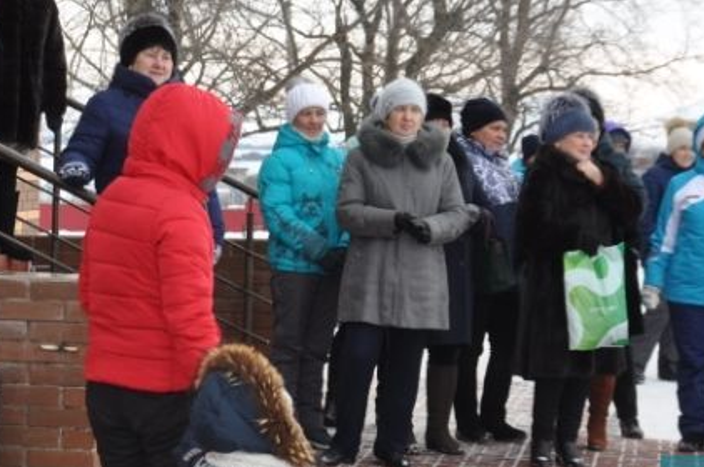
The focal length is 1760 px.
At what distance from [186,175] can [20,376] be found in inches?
110

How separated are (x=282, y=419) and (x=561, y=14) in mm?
28428

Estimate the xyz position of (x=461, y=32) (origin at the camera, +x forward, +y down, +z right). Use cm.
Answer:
(2872, -324, 175)

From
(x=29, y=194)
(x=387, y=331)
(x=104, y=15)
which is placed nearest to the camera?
(x=387, y=331)

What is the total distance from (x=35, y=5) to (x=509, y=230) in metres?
3.07

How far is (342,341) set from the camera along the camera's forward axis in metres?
9.58

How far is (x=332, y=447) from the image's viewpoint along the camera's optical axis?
9.87 metres

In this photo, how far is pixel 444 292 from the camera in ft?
31.3

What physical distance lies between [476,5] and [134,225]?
2469cm

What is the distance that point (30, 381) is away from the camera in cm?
763

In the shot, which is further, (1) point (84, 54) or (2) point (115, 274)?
(1) point (84, 54)

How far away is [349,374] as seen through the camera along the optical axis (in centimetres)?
951

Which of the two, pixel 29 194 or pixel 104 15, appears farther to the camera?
pixel 104 15

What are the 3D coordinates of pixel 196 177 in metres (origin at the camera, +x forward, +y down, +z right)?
(5.16, -0.16, -0.46)

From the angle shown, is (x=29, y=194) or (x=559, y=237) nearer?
(x=559, y=237)

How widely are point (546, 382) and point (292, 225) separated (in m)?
1.73

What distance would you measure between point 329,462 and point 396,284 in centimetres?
112

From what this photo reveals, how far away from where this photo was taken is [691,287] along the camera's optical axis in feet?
34.2

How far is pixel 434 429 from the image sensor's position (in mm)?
10432

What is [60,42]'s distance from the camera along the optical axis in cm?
1007

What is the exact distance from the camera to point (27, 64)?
9.71m

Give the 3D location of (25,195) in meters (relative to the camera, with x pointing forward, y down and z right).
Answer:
(14.64, -0.32, -2.75)

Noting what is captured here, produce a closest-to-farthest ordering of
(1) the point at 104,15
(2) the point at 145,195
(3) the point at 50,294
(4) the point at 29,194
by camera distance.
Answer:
(2) the point at 145,195 < (3) the point at 50,294 < (4) the point at 29,194 < (1) the point at 104,15
